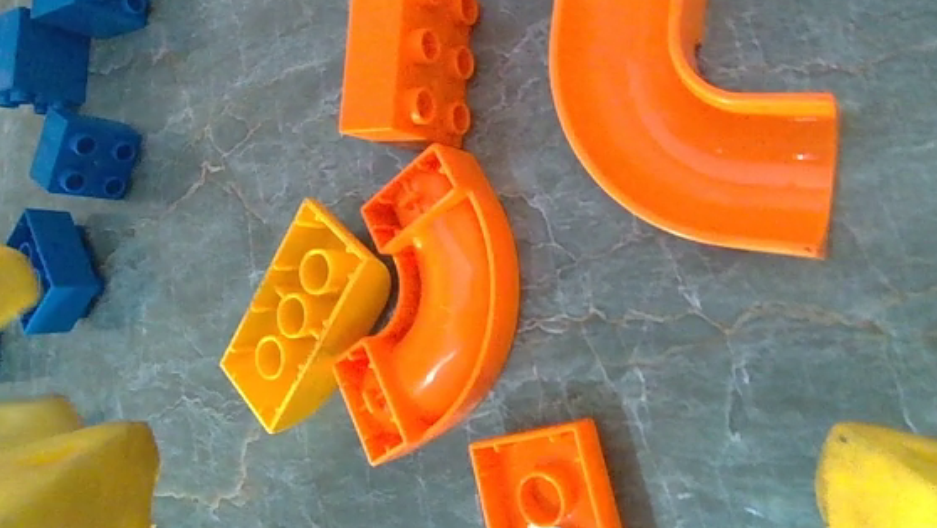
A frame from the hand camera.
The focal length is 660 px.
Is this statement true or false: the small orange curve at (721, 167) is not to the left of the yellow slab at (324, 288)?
true

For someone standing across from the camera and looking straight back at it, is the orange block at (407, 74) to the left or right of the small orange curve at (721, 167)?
right

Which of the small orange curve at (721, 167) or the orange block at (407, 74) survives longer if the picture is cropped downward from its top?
the small orange curve

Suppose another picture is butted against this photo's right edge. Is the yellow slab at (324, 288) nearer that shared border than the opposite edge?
no

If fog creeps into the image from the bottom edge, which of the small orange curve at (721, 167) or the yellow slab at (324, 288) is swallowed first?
the yellow slab

